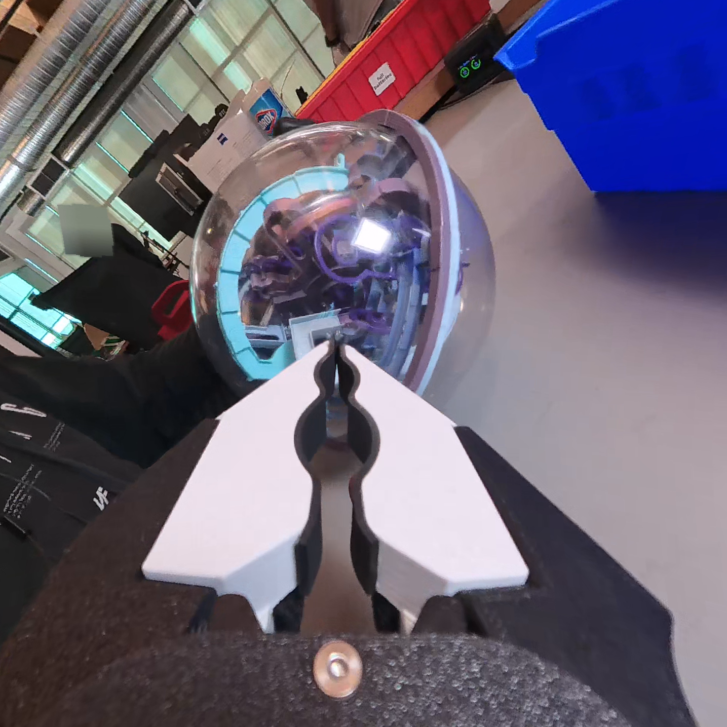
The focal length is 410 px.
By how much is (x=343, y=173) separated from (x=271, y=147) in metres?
0.043

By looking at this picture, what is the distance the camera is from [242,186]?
0.179m

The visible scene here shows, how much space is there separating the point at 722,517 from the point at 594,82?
0.643ft

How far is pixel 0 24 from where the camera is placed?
373.4cm

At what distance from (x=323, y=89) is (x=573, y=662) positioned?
0.833 m

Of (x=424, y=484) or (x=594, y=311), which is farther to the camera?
(x=594, y=311)

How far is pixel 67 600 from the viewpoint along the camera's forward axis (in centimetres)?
5.6

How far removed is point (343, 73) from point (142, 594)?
82.6 centimetres

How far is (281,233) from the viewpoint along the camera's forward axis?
0.166 metres

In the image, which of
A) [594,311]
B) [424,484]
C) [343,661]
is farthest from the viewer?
[594,311]

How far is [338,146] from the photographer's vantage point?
171 mm

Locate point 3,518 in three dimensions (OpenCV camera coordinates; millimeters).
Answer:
(-254, 108, 266)

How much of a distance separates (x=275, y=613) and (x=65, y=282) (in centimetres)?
133.3

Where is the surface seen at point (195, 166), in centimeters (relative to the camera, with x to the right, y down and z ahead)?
(-47.8, -54.9, 113.9)

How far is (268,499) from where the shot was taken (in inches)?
2.92

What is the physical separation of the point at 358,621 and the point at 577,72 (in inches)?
10.87

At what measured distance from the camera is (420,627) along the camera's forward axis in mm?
56

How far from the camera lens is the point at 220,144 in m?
1.114

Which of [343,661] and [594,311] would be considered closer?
[343,661]

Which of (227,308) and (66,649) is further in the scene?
(227,308)

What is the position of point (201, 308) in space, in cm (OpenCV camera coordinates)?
(-7.5, -2.5, 18.3)

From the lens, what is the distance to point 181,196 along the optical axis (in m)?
2.770

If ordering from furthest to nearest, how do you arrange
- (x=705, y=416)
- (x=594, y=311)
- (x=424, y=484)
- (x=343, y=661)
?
(x=594, y=311) → (x=705, y=416) → (x=424, y=484) → (x=343, y=661)
